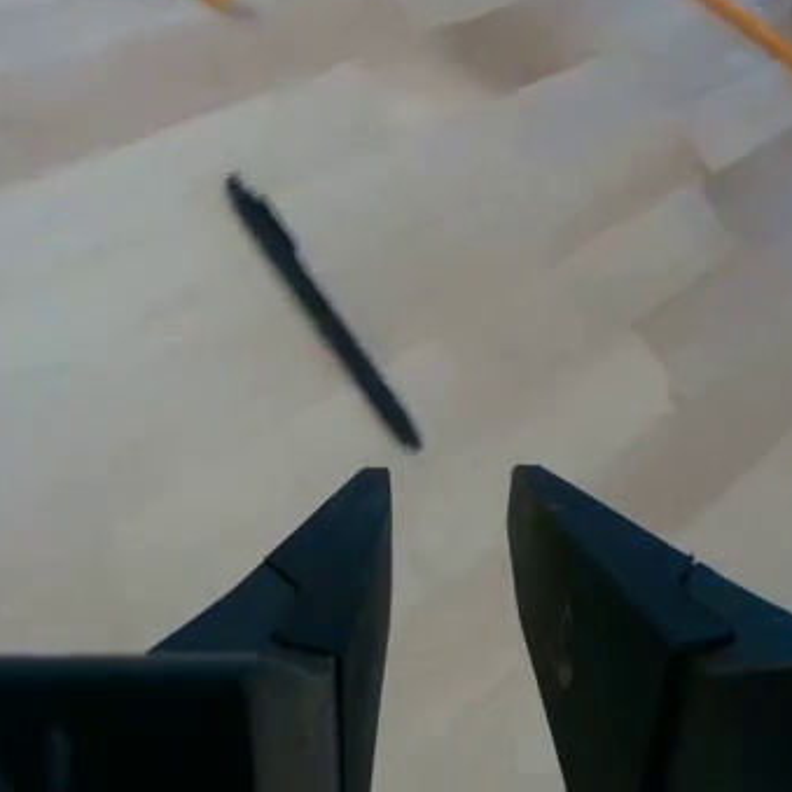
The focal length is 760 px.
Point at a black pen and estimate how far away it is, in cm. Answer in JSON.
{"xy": [272, 239], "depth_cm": 33.5}
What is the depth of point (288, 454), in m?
0.31
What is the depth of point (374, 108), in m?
0.38
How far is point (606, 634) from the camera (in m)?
0.07
